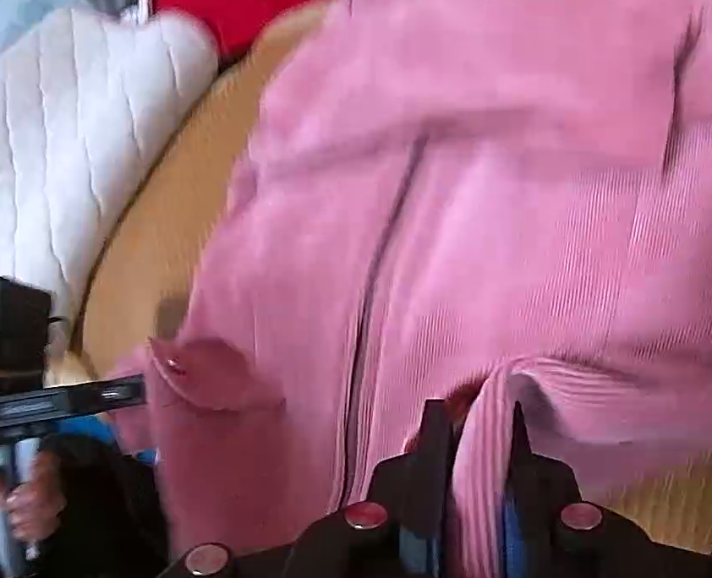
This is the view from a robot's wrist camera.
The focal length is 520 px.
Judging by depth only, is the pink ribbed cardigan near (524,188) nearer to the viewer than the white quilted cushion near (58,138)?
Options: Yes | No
Yes

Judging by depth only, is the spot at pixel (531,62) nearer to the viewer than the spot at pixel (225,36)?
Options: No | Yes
Yes

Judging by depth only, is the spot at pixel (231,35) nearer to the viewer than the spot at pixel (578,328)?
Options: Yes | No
No

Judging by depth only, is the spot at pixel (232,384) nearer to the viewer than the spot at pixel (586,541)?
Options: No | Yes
No

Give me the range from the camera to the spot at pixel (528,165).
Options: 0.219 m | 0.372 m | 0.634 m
0.219 m

